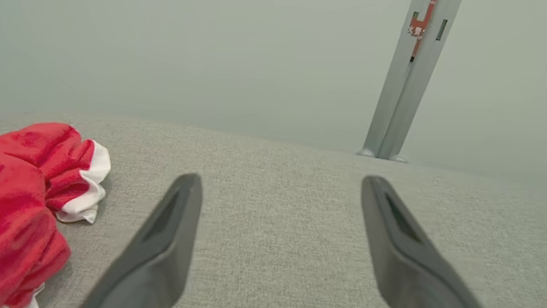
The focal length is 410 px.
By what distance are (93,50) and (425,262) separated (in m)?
0.750

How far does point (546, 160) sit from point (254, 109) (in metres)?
0.582

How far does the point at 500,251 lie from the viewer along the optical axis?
0.338 meters

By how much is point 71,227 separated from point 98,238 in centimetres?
2.3

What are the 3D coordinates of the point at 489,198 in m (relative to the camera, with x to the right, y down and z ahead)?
(0.233, 0.047, 0.431)

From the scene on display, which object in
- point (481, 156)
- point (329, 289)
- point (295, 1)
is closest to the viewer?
point (329, 289)

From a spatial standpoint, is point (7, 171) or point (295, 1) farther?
point (295, 1)

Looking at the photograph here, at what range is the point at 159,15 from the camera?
2.238 feet

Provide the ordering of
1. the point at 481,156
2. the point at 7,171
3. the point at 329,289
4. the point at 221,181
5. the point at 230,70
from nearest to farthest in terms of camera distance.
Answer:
the point at 7,171
the point at 329,289
the point at 221,181
the point at 230,70
the point at 481,156

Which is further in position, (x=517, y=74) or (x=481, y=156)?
(x=481, y=156)

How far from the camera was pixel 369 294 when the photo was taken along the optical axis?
0.267 metres

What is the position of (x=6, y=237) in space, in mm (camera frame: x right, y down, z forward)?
(-124, 38, 183)

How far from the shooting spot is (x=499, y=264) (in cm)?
32.0

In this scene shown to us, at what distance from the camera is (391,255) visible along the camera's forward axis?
0.080 metres

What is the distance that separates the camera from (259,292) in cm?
25.2

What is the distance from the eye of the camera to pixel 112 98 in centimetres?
75.1

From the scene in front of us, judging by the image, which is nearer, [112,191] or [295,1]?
[112,191]

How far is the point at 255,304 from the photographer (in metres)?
0.244

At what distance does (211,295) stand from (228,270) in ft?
0.078

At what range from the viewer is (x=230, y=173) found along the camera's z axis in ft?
1.212

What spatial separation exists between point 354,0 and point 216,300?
568mm

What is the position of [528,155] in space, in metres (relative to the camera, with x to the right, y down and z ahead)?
(0.500, 0.002, 0.786)

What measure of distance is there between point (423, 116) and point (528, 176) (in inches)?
10.41
